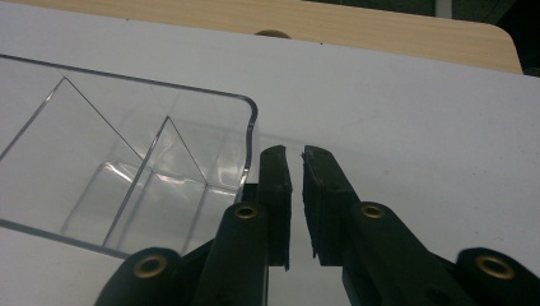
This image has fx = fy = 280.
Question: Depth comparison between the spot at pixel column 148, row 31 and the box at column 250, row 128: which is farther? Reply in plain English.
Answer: In this photo, of the spot at pixel column 148, row 31 and the box at column 250, row 128, the more distant one is the spot at pixel column 148, row 31.

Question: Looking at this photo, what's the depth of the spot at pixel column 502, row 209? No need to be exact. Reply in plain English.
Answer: Relative to the camera, the spot at pixel column 502, row 209 sits at a depth of 18 centimeters.

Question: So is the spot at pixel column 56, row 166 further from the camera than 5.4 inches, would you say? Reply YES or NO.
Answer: YES

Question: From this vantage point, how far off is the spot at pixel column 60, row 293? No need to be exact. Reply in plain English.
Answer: In this image, the depth of the spot at pixel column 60, row 293 is roughly 16 centimeters.

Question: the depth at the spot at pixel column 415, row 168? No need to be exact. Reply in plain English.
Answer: The distance between the lens and the spot at pixel column 415, row 168 is 20 centimeters.

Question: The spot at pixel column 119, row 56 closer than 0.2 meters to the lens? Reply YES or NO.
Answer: NO

